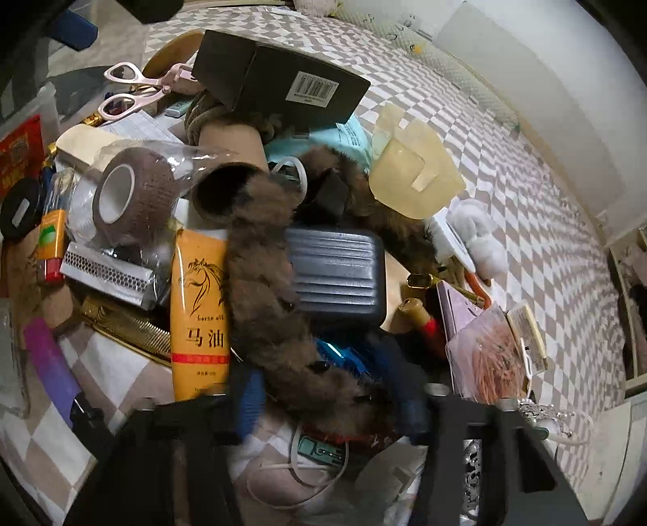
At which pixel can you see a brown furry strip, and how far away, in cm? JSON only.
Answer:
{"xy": [275, 299], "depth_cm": 9.2}

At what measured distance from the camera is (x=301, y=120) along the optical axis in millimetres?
140

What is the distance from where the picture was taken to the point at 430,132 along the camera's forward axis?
0.165m

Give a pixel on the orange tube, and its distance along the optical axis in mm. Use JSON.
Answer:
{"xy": [200, 311], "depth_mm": 97}

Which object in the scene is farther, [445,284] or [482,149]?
[482,149]

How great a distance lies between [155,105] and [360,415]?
11.81 inches

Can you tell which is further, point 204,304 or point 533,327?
point 533,327

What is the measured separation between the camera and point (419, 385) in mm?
76

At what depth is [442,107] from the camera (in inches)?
16.25

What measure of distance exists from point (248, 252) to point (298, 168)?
5.3 cm

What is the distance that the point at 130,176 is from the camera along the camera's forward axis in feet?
0.254

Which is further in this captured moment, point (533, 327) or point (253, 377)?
point (533, 327)

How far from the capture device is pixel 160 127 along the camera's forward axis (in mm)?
142

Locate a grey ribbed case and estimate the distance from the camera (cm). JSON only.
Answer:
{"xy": [335, 275], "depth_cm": 12.4}

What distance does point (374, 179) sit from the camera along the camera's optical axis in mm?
126

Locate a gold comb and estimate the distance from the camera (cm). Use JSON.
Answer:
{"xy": [129, 328], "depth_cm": 9.5}

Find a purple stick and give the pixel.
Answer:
(48,359)

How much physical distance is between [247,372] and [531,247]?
0.433 meters

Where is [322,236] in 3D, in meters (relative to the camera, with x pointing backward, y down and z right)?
(-0.129, -0.022, -0.002)

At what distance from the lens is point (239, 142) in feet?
0.349

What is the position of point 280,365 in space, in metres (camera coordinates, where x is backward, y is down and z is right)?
(-0.088, 0.033, -0.017)

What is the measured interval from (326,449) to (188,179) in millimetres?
144
